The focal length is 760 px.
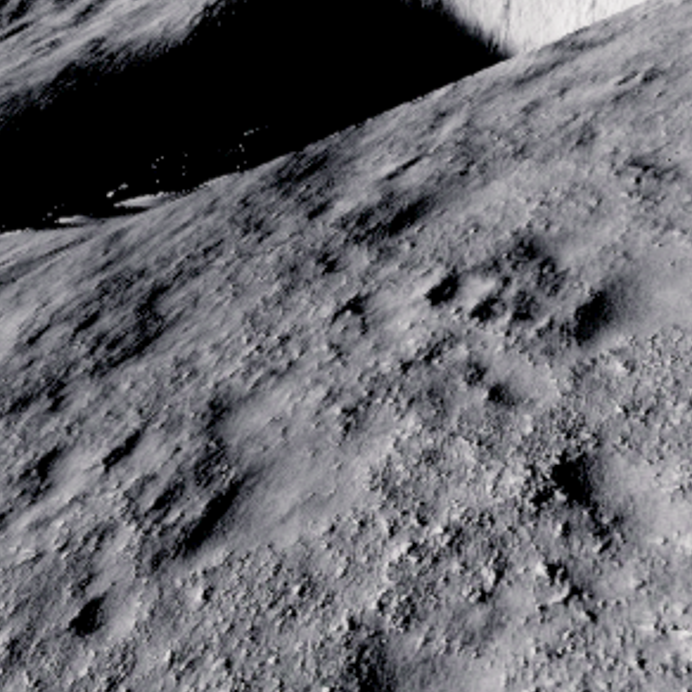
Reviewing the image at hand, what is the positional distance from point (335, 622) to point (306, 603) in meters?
0.32

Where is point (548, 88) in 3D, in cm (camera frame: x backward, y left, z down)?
(-1395, -351, -448)

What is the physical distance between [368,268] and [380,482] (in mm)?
4207

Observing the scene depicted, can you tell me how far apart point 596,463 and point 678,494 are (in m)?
0.66

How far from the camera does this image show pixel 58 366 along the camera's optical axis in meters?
10.7

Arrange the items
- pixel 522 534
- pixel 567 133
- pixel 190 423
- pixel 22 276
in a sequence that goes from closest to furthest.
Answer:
pixel 522 534 → pixel 190 423 → pixel 567 133 → pixel 22 276

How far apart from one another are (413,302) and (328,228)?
127 inches

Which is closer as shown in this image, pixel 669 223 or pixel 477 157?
pixel 669 223

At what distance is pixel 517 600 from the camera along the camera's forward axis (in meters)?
5.10

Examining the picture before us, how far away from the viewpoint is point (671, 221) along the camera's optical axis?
8679 millimetres

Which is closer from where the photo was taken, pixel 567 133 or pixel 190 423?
pixel 190 423

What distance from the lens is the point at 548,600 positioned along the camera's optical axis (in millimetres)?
5031

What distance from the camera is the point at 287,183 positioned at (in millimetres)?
14312

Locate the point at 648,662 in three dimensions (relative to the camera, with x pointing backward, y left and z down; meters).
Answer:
(-4.48, -1.76, 1.87)

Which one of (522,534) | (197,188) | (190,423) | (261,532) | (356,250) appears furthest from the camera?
(197,188)

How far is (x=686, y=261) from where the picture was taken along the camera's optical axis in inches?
312

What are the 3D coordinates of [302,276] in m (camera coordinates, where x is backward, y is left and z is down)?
(-10.59, 0.64, -0.94)

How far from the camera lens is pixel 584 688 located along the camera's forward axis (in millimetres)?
4453

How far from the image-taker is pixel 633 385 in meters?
6.59

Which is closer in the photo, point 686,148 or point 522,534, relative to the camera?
point 522,534

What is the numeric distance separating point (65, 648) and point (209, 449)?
244 centimetres

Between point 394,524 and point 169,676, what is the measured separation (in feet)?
6.79

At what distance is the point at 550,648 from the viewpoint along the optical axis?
473cm
